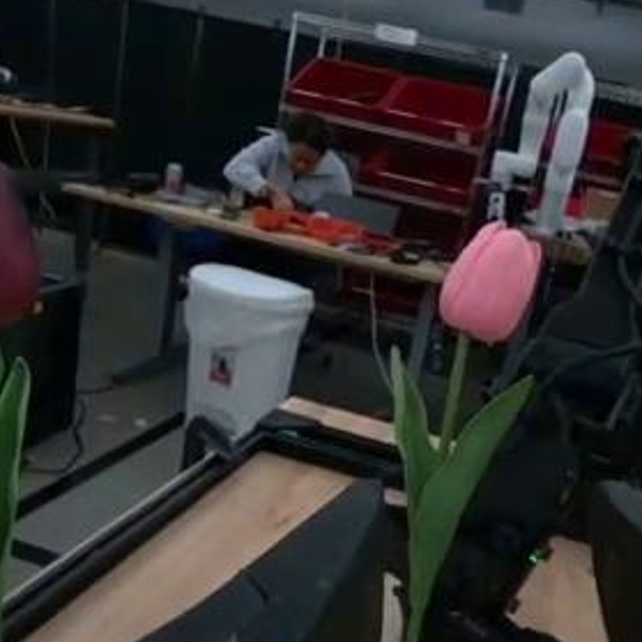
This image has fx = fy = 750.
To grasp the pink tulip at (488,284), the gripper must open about 34 mm.
